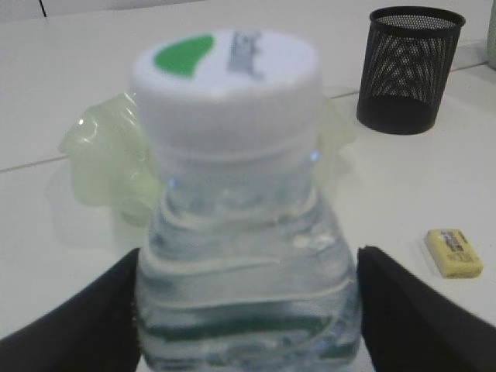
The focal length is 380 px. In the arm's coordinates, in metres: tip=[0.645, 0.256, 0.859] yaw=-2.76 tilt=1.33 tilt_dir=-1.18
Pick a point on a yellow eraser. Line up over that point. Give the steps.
Yellow eraser: pixel (453, 253)
Spot straight below the gripper: below the picture
Error right in the picture: about 0.124 m
Error up in the picture: about 0.089 m
Picture right, in the arm's axes = (cos(yaw), sin(yaw)) = (cos(-2.76), sin(-2.76)) = (-0.928, -0.372)
Picture up, in the arm's axes = (-sin(yaw), cos(yaw)) = (0.372, -0.928)
Move = error right * picture right + error up * picture up = 0.124 * (-0.928, -0.372) + 0.089 * (0.372, -0.928) = (-0.082, -0.129) m
Goal = tip + move = (0.645, 0.256) + (-0.082, -0.129) = (0.563, 0.127) m
Length of the move = sqrt((-0.082)^2 + (-0.129)^2) = 0.153 m
Lined up to begin with (within 0.02 m)? 0.153 >= 0.02, so no
